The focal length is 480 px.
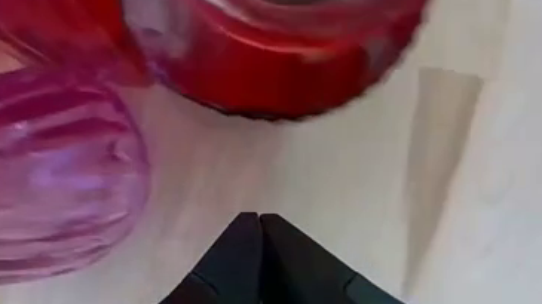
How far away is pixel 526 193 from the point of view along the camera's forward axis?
25.3 centimetres

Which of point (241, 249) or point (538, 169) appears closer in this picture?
point (241, 249)

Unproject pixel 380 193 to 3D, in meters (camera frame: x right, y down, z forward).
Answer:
(0.053, 0.020, 0.242)

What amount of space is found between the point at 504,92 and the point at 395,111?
5.5 centimetres

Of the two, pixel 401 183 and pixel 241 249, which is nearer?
pixel 241 249

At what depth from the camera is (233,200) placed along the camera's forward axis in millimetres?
231

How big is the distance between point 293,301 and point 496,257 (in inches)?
8.25

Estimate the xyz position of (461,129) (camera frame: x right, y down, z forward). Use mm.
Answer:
(92, -11, 246)

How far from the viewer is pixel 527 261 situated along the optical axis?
0.833 feet

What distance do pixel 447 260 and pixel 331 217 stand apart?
2.46 inches

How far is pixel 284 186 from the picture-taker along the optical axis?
0.769 feet

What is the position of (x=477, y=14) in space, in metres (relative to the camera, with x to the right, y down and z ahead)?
(0.100, -0.068, 0.246)

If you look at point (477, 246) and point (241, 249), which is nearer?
point (241, 249)

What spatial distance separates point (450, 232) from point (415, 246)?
0.063 ft

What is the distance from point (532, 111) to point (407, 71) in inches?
2.62

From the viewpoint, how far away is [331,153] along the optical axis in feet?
0.779

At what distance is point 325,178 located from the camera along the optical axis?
0.237 meters

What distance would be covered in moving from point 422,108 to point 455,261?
78 mm

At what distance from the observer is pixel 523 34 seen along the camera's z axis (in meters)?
0.249

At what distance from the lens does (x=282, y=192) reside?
234 mm

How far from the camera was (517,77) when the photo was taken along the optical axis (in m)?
0.250
